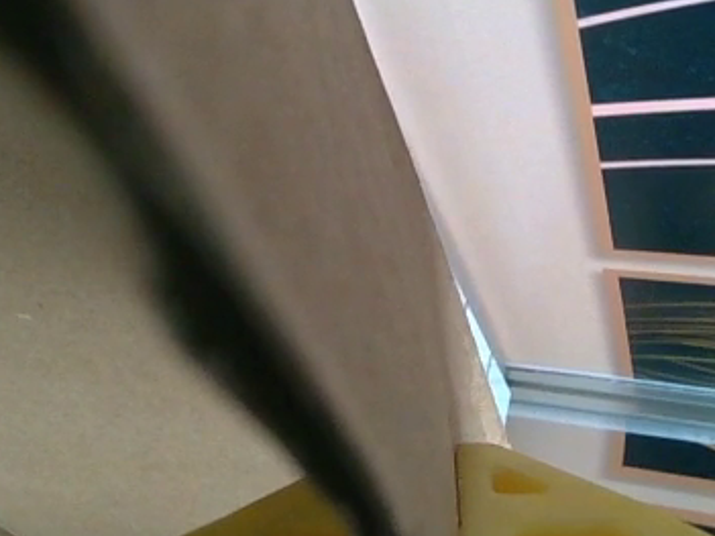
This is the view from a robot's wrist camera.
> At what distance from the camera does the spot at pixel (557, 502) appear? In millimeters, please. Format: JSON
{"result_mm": 76}
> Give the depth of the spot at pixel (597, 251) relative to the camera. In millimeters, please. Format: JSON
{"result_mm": 599}
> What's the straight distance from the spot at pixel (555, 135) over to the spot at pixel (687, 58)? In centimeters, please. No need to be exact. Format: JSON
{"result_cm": 10}
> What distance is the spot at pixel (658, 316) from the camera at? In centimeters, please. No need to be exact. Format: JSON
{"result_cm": 67}
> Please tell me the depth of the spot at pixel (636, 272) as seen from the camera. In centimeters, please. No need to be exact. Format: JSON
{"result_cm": 61}
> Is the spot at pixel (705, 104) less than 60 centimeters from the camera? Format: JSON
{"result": true}
